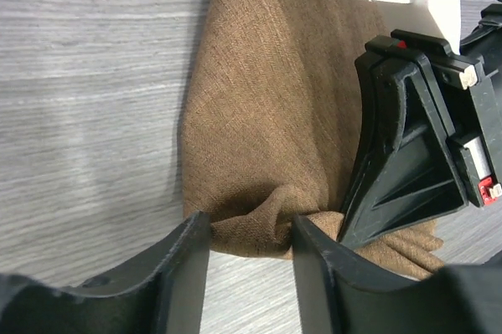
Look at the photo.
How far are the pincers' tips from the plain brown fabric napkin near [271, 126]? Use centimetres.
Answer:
7.8 cm
